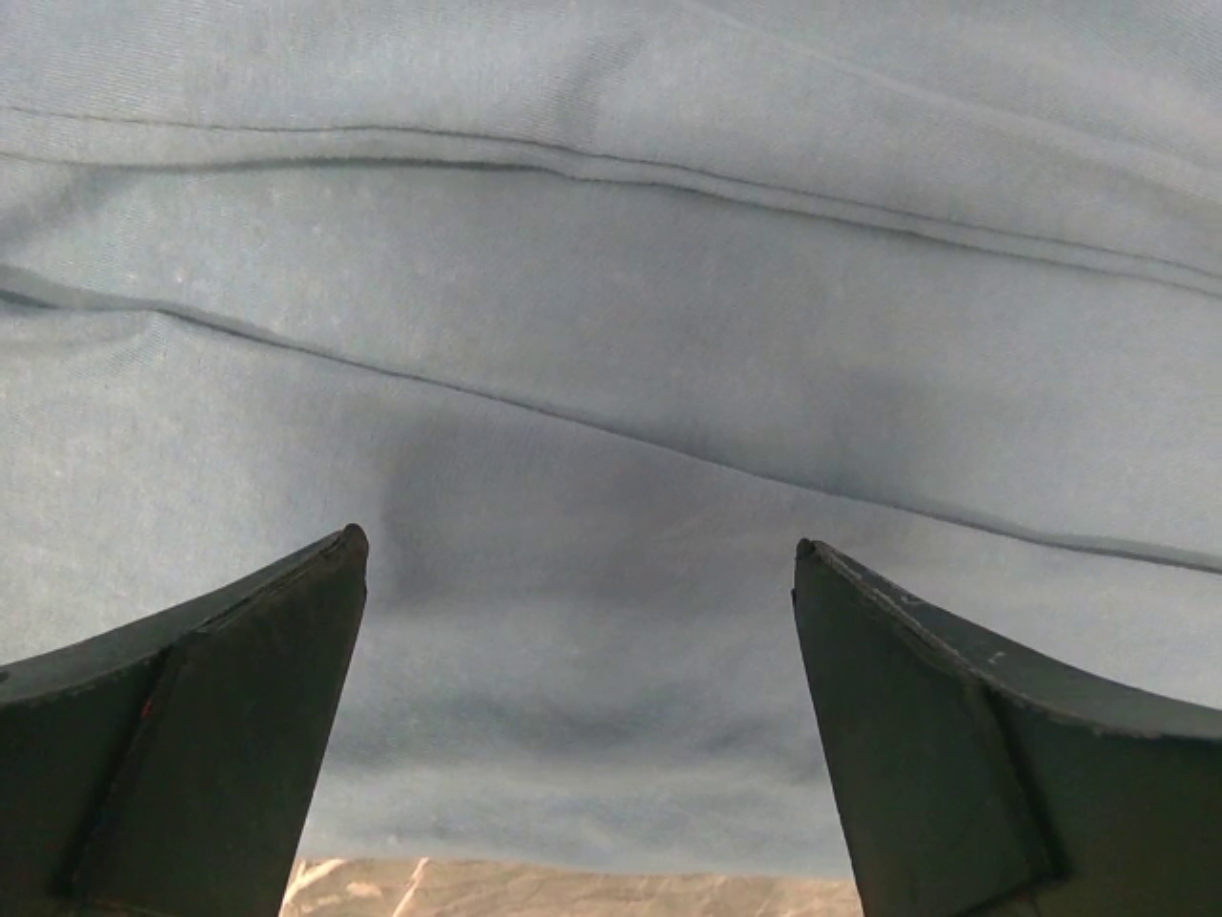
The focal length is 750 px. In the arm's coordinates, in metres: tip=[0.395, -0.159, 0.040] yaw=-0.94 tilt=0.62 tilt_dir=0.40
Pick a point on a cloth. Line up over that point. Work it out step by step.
Cloth: at (600, 300)
Going straight down, the gripper lands at: (565, 509)
Gap right in the image ≈ 0.008 m
Gap up in the image ≈ 0.047 m
Image right, in the arm's axes = (cos(yaw), sin(yaw)) = (cos(-0.94), sin(-0.94)) = (0.590, -0.808)
Image up, in the arm's axes = (-sin(yaw), cos(yaw)) = (0.808, 0.590)
Move = gap right × image right + gap up × image up = 0.008 × (0.590, -0.808) + 0.047 × (0.808, 0.590) = (0.043, 0.021) m
New position = tip + move = (0.395, -0.159) + (0.043, 0.021) = (0.438, -0.138) m
Distance to move = √(0.043² + 0.021²) = 0.048 m
Lined up already (within 0.02 m)? 0.048 ≥ 0.02, so no
